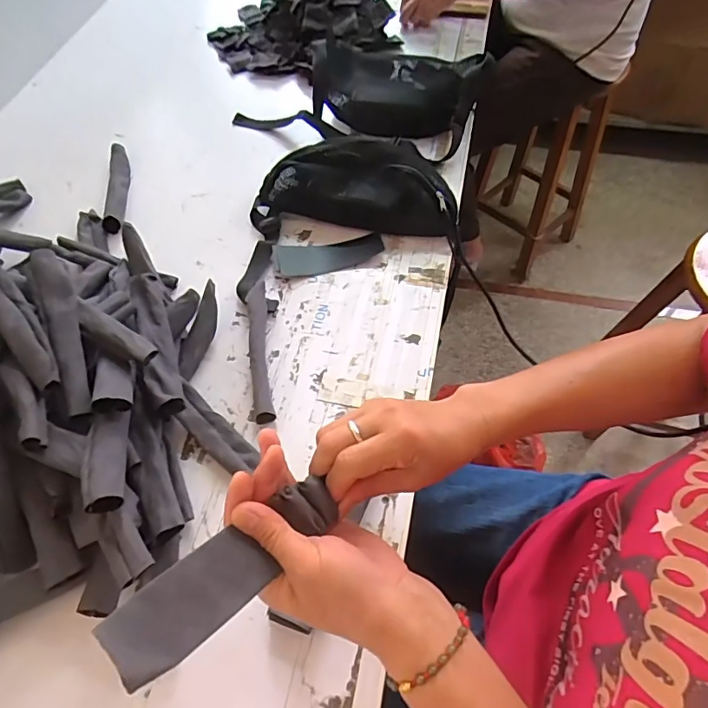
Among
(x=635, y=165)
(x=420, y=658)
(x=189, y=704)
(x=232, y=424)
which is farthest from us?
(x=635, y=165)

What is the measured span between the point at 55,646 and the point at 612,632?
46.6 centimetres

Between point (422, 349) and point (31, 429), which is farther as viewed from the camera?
point (422, 349)

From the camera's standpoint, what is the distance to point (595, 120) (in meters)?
1.66

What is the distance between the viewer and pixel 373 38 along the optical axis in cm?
91.3

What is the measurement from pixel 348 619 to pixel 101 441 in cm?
29.3

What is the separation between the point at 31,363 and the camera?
1.497ft

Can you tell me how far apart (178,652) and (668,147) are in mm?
2188

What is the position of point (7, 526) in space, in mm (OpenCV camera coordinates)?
(-323, 160, 453)

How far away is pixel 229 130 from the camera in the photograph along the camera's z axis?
89.0 cm

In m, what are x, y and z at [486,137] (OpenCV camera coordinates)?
(0.276, -0.451, 1.015)

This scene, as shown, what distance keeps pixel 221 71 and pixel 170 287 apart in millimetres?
553

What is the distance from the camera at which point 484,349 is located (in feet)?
4.93

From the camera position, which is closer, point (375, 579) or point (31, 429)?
point (375, 579)

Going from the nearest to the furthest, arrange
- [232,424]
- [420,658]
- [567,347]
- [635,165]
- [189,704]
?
1. [420,658]
2. [189,704]
3. [232,424]
4. [567,347]
5. [635,165]

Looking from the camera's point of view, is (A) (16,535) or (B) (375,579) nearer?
(B) (375,579)

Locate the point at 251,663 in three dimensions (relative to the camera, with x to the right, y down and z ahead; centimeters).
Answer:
(-9.1, 27.5, 43.3)

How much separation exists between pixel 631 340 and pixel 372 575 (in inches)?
11.19

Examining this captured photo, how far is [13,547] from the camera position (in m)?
0.46

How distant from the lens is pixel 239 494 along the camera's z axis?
31.4 centimetres

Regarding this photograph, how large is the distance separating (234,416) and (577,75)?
93.8 centimetres

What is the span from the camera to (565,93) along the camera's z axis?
3.283ft

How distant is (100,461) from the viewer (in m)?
0.44
